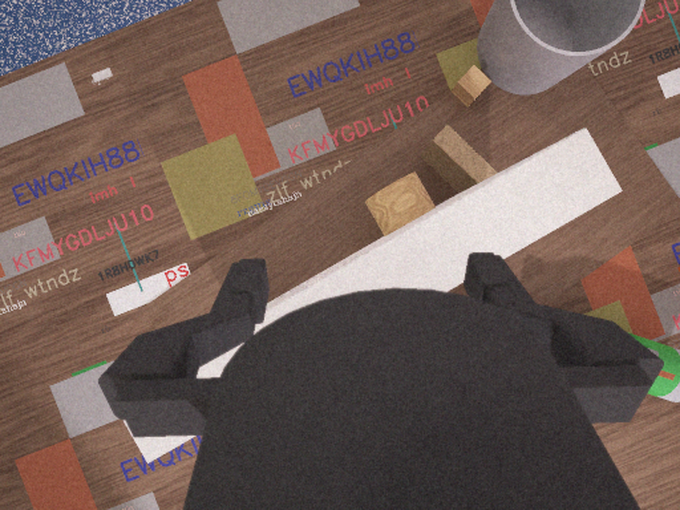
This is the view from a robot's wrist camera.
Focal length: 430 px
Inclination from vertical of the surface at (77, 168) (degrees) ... 90
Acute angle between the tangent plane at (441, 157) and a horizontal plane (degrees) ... 89
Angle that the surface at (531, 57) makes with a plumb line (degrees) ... 3
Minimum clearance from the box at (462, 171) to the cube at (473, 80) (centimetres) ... 4.4
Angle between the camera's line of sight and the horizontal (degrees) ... 90
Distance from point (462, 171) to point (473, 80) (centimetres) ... 8.9
